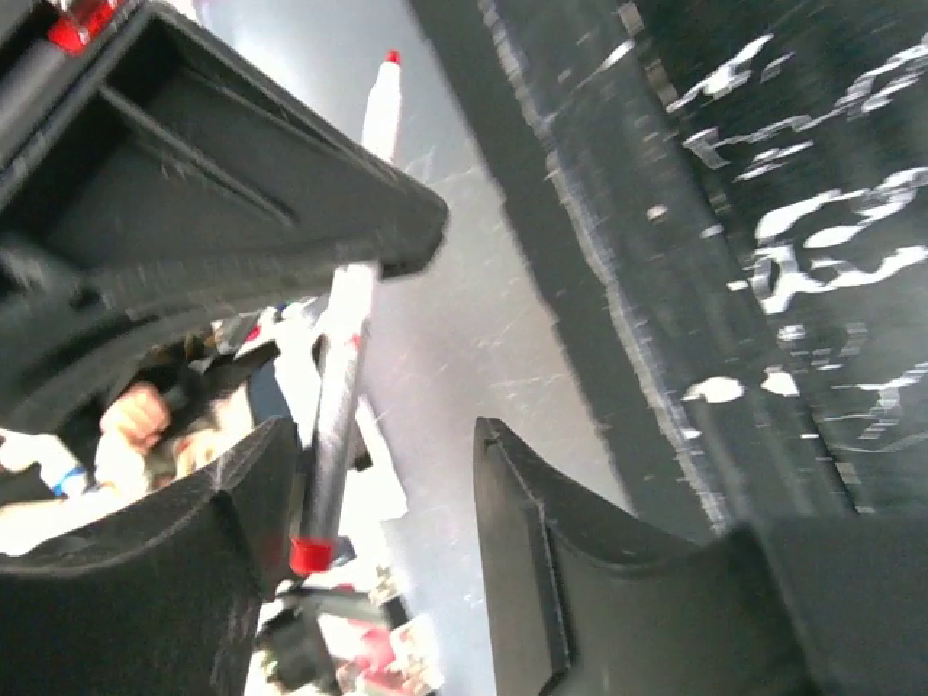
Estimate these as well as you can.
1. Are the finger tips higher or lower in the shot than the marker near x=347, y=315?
lower
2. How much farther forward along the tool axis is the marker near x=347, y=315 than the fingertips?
2.0 cm
